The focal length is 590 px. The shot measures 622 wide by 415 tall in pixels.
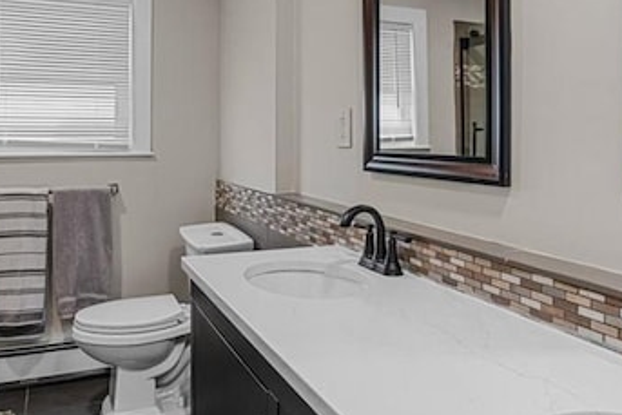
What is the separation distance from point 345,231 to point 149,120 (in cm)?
154

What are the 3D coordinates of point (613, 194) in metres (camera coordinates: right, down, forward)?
(0.56, -0.03, 1.11)

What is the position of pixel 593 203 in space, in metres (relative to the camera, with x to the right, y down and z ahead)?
(0.55, -0.01, 1.15)

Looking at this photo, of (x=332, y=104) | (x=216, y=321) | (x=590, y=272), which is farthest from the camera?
(x=332, y=104)

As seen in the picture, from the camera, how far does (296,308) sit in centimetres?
131

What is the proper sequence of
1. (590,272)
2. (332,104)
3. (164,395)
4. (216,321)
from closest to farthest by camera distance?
(590,272) → (216,321) → (332,104) → (164,395)

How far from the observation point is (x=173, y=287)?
3.23 metres

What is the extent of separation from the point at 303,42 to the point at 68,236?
151cm

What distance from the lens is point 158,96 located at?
3.05 metres

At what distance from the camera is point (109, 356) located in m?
2.47

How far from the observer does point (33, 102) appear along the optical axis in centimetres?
280

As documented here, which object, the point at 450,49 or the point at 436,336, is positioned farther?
the point at 450,49

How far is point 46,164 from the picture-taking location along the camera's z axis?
2852 millimetres

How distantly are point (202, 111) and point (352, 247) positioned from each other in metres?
1.57

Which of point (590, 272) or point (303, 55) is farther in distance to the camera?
point (303, 55)

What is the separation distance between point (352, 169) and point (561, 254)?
89 centimetres

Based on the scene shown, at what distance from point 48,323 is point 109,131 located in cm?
100

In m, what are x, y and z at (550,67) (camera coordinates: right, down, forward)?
(0.50, -0.30, 1.22)

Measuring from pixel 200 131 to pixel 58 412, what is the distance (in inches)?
58.9

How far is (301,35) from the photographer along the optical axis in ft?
7.57

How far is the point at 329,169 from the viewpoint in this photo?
2168 mm

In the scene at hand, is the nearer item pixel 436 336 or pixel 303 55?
pixel 436 336

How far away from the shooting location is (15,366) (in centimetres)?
283
